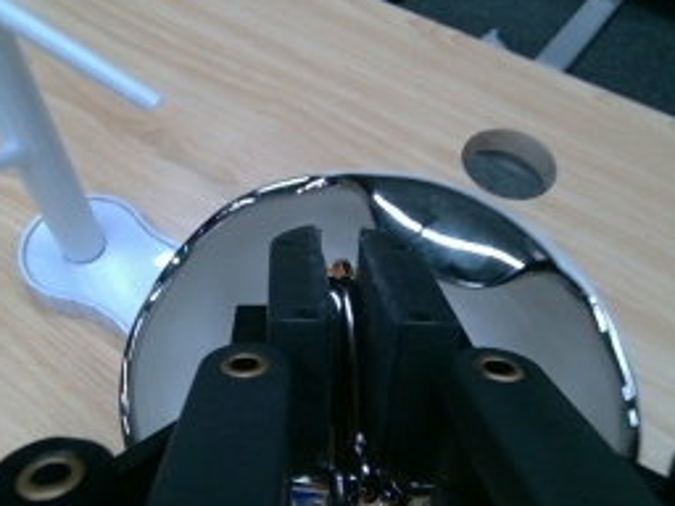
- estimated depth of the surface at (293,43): 357 mm
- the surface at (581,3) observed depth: 1447 mm
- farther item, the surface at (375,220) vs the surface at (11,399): The surface at (11,399)
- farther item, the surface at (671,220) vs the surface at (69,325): The surface at (671,220)
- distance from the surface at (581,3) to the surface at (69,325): 1535 mm
